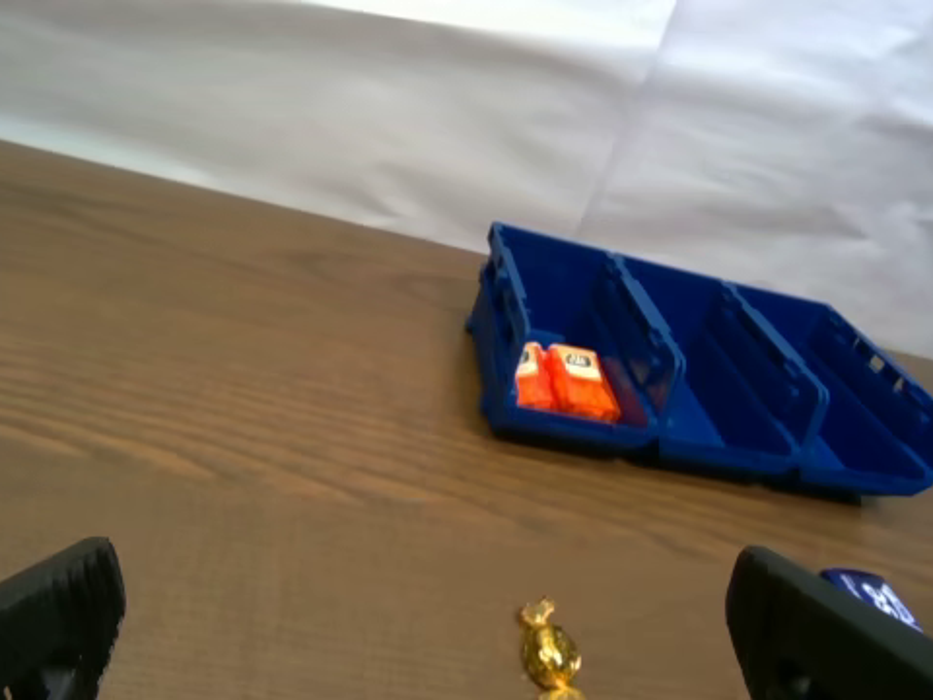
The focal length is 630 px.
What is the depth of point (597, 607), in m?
0.306
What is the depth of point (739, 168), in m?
0.578
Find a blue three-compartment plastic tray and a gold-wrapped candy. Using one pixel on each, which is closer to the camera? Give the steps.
Blue three-compartment plastic tray: at (760, 391), depth ≈ 42.7 cm
Gold-wrapped candy: at (549, 650), depth ≈ 26.9 cm
Comparison: 26.9 < 42.7
Answer: gold-wrapped candy
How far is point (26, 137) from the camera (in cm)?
57.6
